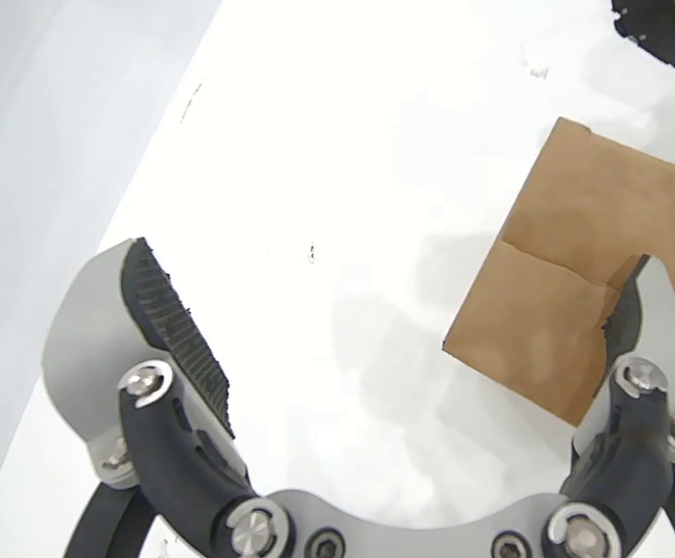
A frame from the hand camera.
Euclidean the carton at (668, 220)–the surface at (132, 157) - 54.6 inches
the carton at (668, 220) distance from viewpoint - 4.2 inches
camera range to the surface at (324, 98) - 10.6 inches
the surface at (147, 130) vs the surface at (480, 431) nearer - the surface at (480, 431)
